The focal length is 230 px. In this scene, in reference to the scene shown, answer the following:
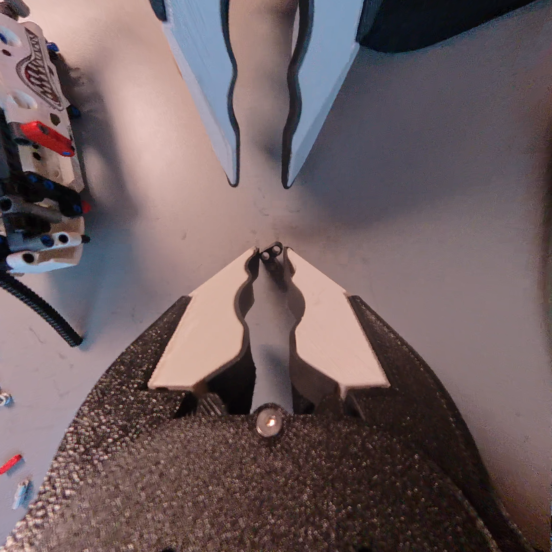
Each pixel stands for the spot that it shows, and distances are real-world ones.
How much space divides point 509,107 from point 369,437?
0.752ft

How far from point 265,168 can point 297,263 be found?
8.1 cm

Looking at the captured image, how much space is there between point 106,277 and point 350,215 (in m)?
0.175

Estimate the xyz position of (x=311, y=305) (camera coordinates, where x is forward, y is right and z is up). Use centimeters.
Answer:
(9.2, 1.4, -1.2)

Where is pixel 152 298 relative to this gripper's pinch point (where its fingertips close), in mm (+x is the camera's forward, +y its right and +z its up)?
(9, -86, -30)

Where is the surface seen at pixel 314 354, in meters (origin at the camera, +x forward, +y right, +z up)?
(0.072, 0.012, -0.025)

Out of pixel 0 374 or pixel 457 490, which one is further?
pixel 0 374

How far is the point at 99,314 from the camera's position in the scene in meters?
0.162

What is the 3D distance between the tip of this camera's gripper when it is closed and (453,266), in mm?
121

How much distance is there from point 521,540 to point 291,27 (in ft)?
0.818

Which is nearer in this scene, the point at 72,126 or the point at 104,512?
the point at 104,512

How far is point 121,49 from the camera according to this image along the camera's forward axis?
0.161m

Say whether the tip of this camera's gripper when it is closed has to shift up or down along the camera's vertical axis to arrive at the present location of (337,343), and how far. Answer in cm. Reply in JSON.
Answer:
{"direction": "down", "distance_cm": 3.6}

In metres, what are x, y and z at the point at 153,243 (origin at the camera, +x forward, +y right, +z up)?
(0.161, -0.085, 0.023)

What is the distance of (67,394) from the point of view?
0.530ft

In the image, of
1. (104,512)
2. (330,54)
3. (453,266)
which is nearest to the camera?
(104,512)

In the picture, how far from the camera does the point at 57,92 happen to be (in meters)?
0.133

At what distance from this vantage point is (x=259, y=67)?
0.524ft

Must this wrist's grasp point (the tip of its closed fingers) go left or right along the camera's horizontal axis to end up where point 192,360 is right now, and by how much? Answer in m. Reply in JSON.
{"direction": "left", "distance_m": 0.025}

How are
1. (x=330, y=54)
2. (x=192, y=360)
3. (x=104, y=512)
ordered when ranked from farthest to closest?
(x=330, y=54) → (x=192, y=360) → (x=104, y=512)

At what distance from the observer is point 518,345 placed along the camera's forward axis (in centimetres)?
15.7

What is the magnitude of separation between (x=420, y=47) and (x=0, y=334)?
350mm

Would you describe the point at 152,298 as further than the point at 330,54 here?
Yes

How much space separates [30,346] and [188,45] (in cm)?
20.8

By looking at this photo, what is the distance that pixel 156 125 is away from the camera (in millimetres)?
161

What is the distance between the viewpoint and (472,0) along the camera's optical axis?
14.3 centimetres

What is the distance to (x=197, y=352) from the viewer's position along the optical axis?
0.238 feet
